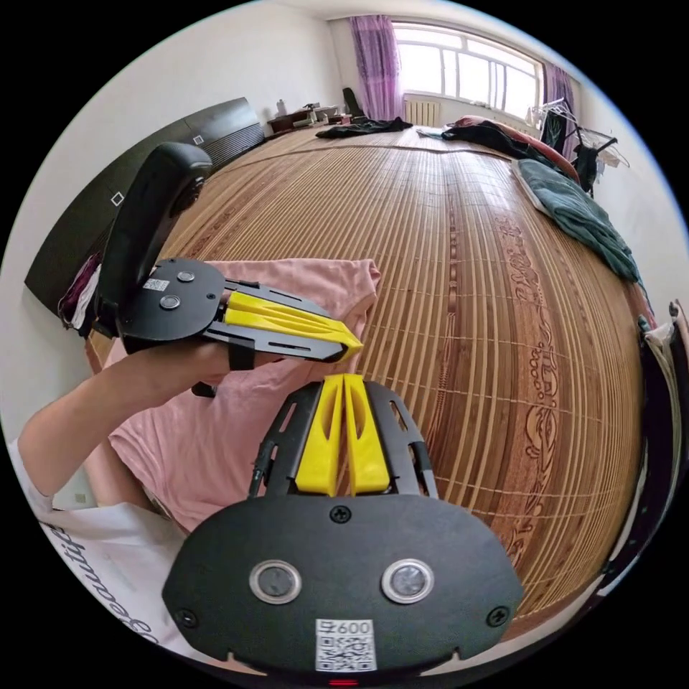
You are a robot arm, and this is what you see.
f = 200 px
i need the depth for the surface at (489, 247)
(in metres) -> 0.225 m, roughly.
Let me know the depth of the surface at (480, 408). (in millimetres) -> Maybe 156 mm.
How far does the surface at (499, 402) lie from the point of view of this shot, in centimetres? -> About 15.0 cm.
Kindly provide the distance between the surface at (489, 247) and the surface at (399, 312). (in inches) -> Just about 7.1 in.
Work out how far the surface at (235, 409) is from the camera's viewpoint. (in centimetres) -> The surface at (235, 409) sits about 20.1 cm away.
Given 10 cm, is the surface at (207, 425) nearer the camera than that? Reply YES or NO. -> NO
